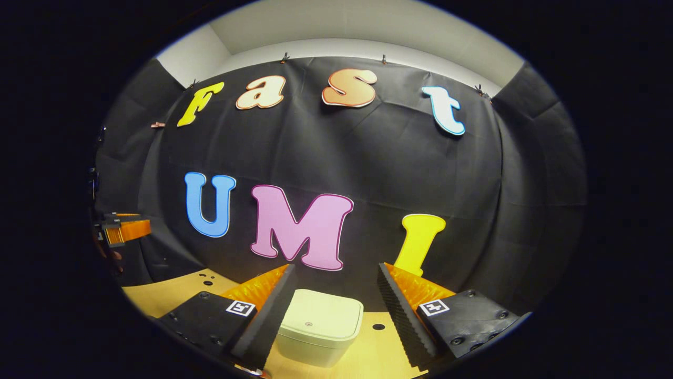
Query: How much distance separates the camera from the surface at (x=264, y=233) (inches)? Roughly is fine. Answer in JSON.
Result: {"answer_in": 21}
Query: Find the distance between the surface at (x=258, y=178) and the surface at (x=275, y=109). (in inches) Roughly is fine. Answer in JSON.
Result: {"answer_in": 12}
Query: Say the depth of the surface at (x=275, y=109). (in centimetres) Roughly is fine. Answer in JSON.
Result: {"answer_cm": 54}
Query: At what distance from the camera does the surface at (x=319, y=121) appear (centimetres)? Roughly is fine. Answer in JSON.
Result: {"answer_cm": 53}
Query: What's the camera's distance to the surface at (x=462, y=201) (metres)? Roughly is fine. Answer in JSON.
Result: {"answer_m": 0.47}
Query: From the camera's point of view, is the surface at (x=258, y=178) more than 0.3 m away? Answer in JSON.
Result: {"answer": true}
